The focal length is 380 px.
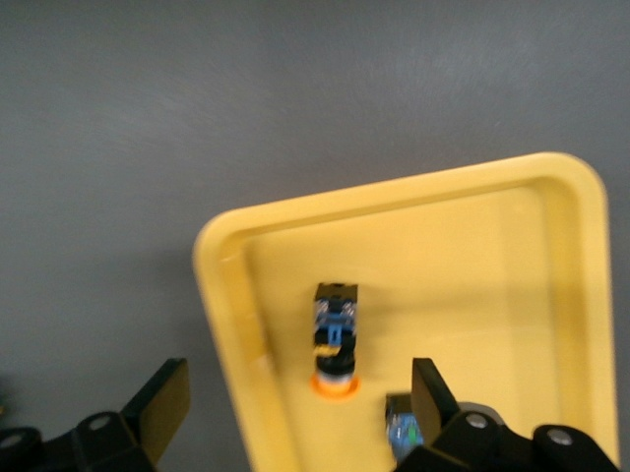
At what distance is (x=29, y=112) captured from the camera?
284 millimetres

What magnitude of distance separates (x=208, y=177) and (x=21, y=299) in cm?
20.1

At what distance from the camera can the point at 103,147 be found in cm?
28.4

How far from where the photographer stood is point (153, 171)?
28.5 cm

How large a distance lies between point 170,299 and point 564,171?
29.4 cm

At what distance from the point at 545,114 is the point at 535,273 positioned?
0.110 m

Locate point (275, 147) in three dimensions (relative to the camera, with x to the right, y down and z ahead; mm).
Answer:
(-30, -64, 271)

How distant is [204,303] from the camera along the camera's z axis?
30.5 centimetres

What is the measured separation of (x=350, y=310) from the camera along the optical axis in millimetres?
256

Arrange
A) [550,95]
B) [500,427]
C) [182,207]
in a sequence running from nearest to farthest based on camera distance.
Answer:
1. [500,427]
2. [550,95]
3. [182,207]

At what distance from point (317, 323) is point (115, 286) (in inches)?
6.83

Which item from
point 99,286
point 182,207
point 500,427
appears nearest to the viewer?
point 500,427

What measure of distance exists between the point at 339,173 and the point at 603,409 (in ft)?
0.810

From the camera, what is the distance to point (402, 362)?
0.298m

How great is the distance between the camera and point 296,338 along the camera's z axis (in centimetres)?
30.2

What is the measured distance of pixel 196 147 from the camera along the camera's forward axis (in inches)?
10.92

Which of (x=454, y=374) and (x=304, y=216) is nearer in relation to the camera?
(x=304, y=216)

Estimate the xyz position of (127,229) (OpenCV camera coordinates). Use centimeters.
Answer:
(-14.9, -0.6, 29.8)

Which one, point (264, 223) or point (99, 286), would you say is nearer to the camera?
point (264, 223)

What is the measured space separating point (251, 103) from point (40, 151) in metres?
0.171

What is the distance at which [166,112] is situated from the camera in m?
0.274

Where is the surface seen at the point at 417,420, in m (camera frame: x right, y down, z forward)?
(0.037, 0.067, 0.138)

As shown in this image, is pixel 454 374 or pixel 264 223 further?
pixel 454 374
